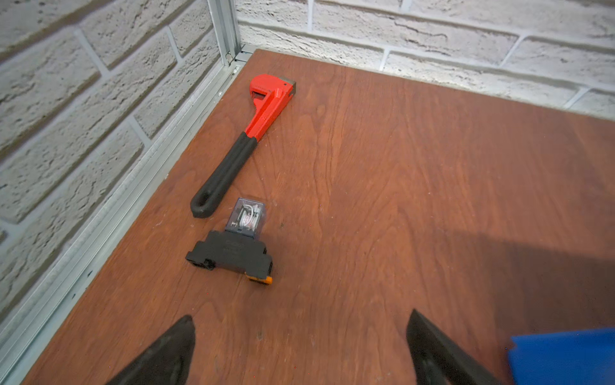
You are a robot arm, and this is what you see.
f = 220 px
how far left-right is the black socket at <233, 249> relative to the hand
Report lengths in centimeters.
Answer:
About 5.8 centimeters left, I think.
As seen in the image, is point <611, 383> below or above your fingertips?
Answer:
Point <611, 383> appears below the fingertips in the image.
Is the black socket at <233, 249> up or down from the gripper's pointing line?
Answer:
It's down.
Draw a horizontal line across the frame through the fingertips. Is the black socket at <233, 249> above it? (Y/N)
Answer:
Y.
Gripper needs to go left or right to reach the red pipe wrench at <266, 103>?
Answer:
Left, as far as I can tell.
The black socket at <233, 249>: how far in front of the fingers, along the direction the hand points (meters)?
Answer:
I'd say 0.089 meters.
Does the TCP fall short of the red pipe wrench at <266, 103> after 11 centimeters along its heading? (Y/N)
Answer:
Y
